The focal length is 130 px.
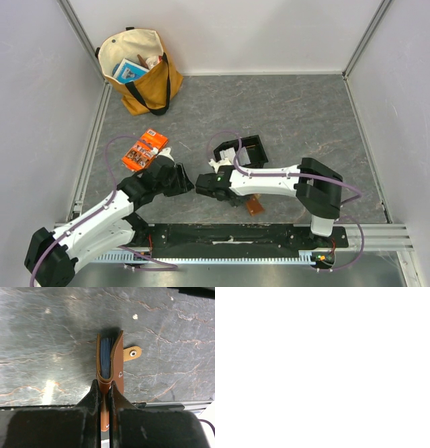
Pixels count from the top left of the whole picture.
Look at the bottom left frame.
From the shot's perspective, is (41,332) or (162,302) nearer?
(41,332)

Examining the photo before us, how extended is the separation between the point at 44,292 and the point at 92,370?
0.102 meters

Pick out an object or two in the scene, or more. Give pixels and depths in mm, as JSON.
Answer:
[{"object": "brown card holder", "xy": [117, 358], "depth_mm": 143}]

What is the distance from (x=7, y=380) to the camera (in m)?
0.142

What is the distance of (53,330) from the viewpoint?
0.434 ft

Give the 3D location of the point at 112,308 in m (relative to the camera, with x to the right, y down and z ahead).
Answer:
(0.006, -0.065, 0.144)

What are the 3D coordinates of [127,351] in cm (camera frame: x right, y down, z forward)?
(2.9, -2.3, 18.5)

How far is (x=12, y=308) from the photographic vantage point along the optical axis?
109mm

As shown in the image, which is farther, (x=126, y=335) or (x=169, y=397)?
(x=169, y=397)

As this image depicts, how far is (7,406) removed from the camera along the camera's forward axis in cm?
16.0

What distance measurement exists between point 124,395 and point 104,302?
0.549 ft

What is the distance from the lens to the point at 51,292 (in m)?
0.114

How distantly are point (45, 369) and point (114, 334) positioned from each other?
0.302ft

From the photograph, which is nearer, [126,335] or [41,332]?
[41,332]

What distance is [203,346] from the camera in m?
0.263

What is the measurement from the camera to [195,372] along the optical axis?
31.4 centimetres

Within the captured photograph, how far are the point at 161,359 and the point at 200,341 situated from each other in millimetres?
89

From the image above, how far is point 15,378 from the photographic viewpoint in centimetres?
14.4
